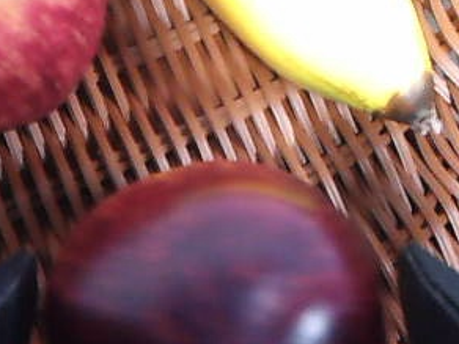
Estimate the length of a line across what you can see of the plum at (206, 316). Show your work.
Physical size ≈ 5.2 cm
Edge pixels: (44, 316), (382, 316)
Apparent size = 382 − 44 = 338 px
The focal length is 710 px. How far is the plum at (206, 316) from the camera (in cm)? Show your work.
Depth = focal length × physical size / apparent size = 710 × 5.2 / 338 = 10.9 cm
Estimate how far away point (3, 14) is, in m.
0.119
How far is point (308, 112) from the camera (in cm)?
17.5
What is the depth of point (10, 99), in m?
0.132
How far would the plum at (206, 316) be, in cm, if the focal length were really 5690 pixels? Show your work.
Depth = focal length × physical size / apparent size = 5690 × 5.2 / 338 = 87.5 cm
